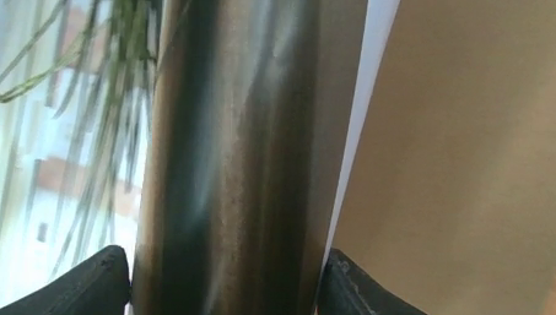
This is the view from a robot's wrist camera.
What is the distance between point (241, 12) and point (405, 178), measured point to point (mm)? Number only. 119
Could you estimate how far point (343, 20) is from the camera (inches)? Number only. 4.9
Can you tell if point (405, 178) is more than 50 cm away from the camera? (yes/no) no
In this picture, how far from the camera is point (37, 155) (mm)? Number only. 235
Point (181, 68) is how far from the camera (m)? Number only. 0.117
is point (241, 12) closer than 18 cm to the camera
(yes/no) yes
